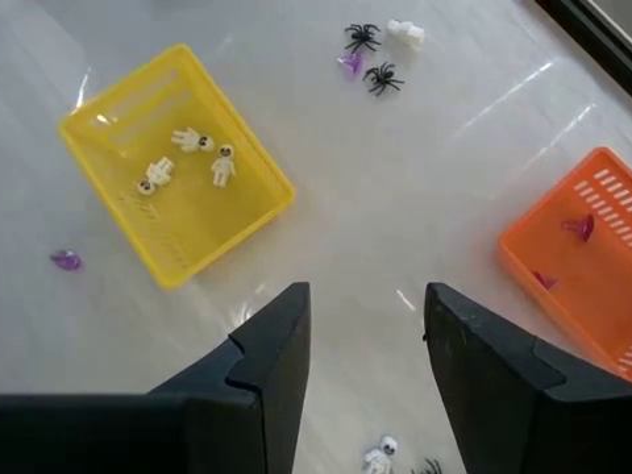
<question>how far away is point (576, 181) from the orange basket at pixel (631, 269)
Measure in inches.</question>
<answer>As the crow flies, the orange basket at pixel (631, 269) to point (576, 181) is 3.6 inches.</answer>
<question>Find the distance between the orange basket at pixel (631, 269) and the camera. Measure in inches.</question>
<answer>From the viewpoint of this photo, the orange basket at pixel (631, 269) is 13.3 inches away.</answer>
<question>Is the camera more than 2 inches away from point (235, 356)? Write 1 for yes and 0 for no.</question>
<answer>1</answer>
<question>Say the depth of point (576, 181). Measure in inches.</question>
<answer>The camera is separated from point (576, 181) by 12.8 inches.</answer>
<question>does point (34, 298) exceed 6 inches in distance from the camera
Write 1 for yes and 0 for no.</question>
<answer>1</answer>
